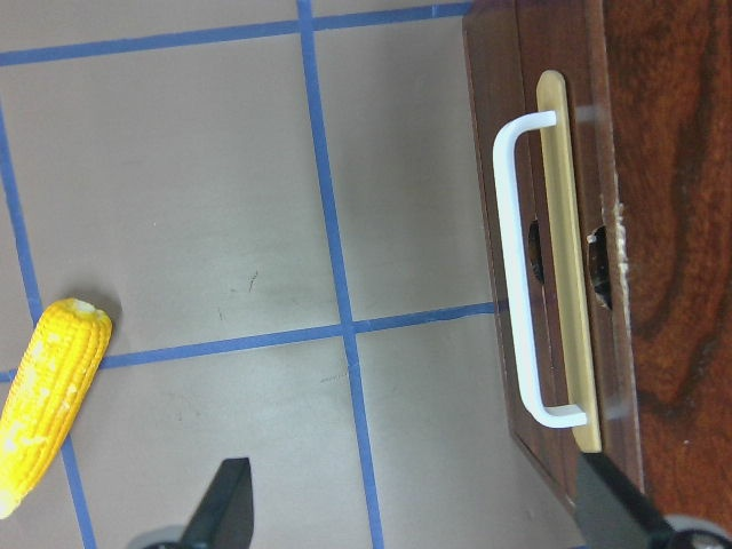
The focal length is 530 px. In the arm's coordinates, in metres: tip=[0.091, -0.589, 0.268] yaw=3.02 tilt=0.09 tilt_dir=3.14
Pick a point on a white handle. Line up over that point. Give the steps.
White handle: pixel (553, 416)
Spot straight below the gripper: (356, 312)
Gap right in the picture ~ 0.093 m
Gap up in the picture ~ -0.030 m
Picture right, in the arm's axes = (cos(yaw), sin(yaw)) = (cos(3.02), sin(3.02)) = (-0.993, 0.121)
Picture up, in the arm's axes = (-sin(yaw), cos(yaw)) = (-0.121, -0.993)
Move = gap right * picture right + gap up * picture up = 0.093 * (-0.993, 0.121) + (-0.030) * (-0.121, -0.993) = (-0.089, 0.041) m
Goal = tip + move = (0.091, -0.589) + (-0.089, 0.041) = (0.002, -0.548) m
Length of the move = sqrt((-0.089)**2 + 0.041**2) = 0.098 m
Lined up already (within 0.02 m)? 0.098 >= 0.02, so no
